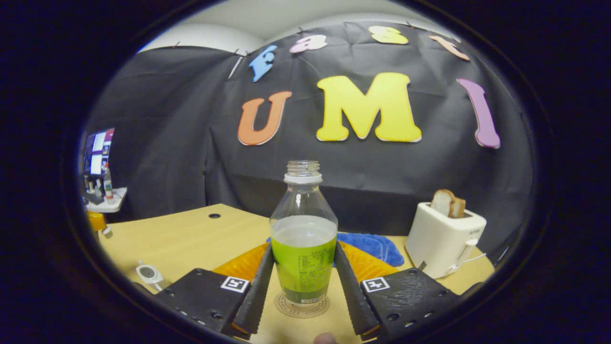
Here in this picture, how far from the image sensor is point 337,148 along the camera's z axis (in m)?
0.496

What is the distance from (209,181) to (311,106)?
0.820 m

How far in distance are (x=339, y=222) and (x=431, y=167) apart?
0.373 m

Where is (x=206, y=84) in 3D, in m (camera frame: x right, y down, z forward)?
(-0.782, -0.807, 0.780)

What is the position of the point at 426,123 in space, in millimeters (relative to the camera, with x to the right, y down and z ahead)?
(374, -188, 342)

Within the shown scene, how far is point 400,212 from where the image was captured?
15.93 inches

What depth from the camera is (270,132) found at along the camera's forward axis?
63.9 cm

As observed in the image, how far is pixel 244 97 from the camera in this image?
30.70 inches

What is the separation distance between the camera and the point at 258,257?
10.2 cm

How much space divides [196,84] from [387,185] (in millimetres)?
1379

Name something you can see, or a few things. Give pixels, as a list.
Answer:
- round coaster (302, 309)
- white toaster (443, 241)
- capless water bottle (303, 249)
- teapot lid (107, 232)

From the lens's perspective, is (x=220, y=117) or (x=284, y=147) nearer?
(x=284, y=147)

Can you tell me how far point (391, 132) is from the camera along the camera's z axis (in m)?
0.406

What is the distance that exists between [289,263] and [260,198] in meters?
0.579

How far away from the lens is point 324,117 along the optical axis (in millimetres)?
523

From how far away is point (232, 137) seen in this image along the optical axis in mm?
761

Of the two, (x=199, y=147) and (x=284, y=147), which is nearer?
(x=284, y=147)

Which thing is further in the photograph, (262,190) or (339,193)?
(262,190)
